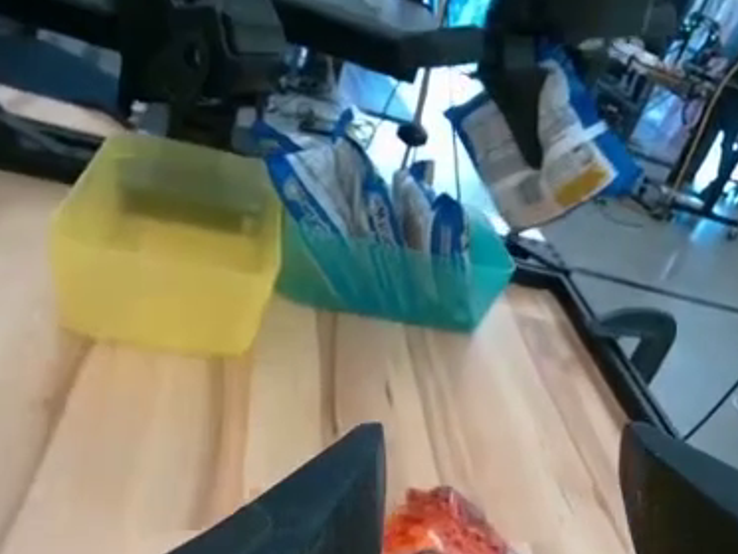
Measured left/right from the fingertips, the packet at (574, 177) sits seven centimetres to the right.
Laterally, the teal bin at (400, 279) lies away from the gripper tips by five centimetres to the left.
